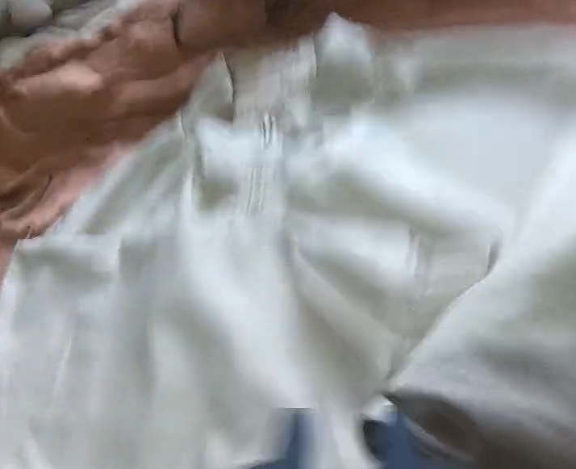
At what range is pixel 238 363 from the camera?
274 mm

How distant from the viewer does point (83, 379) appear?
34.5 centimetres

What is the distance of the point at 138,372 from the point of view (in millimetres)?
310

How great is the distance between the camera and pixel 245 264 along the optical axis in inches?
12.69

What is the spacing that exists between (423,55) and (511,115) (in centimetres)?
10.9

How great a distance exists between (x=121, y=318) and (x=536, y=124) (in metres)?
0.328

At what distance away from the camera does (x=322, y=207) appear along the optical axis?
1.070 ft

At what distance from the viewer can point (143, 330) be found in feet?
1.092

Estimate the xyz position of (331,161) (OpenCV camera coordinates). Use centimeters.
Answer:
(3.1, -5.4, 35.9)

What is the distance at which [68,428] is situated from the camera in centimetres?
31.7

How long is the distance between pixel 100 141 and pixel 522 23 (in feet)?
1.680

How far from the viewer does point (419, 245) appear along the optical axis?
26.6 cm

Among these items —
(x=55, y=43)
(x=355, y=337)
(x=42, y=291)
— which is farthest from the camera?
(x=55, y=43)

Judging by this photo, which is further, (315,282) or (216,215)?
(216,215)

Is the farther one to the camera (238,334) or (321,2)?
(321,2)

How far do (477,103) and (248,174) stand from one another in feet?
0.608

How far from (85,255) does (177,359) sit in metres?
0.207

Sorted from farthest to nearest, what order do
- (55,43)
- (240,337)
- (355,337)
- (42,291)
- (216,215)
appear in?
1. (55,43)
2. (42,291)
3. (216,215)
4. (240,337)
5. (355,337)

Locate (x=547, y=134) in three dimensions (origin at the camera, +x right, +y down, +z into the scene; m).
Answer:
(0.164, -0.069, 0.287)

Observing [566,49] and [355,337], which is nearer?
[355,337]

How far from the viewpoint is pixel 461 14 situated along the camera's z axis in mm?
428

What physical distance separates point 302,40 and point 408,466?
1.641 ft

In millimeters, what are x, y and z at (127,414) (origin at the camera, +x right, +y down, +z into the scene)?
(-105, 111, 291)
